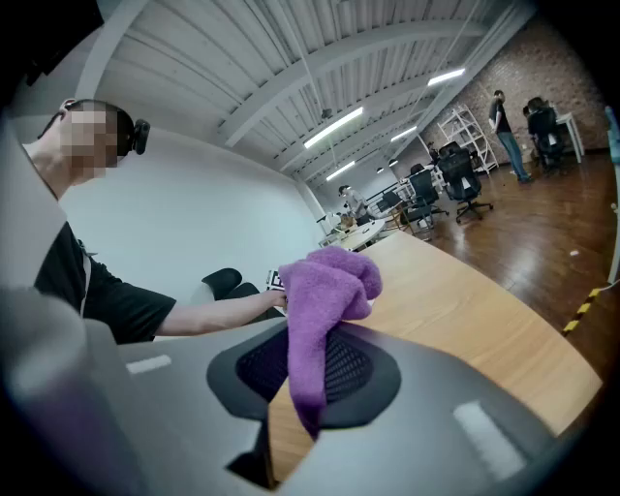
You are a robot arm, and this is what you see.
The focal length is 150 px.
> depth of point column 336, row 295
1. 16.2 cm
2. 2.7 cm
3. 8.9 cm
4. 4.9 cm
3
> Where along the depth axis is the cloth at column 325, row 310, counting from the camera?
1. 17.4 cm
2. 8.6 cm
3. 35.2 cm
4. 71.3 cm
2
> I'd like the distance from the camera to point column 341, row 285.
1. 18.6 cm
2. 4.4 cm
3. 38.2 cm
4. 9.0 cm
4
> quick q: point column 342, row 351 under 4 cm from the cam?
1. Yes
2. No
2
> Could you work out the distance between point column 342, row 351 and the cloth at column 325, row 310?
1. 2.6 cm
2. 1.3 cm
1
